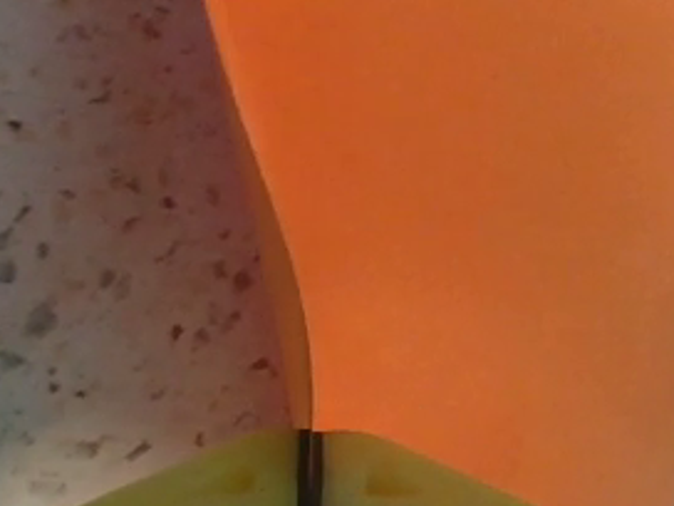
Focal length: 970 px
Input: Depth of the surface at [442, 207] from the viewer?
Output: 11.0 centimeters
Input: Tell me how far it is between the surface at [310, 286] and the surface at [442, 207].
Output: 1.7 centimeters
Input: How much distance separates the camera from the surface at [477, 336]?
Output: 11.6 centimeters
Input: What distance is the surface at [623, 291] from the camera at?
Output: 12.1 centimeters
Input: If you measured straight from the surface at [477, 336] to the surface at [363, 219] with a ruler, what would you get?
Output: 2.1 centimeters
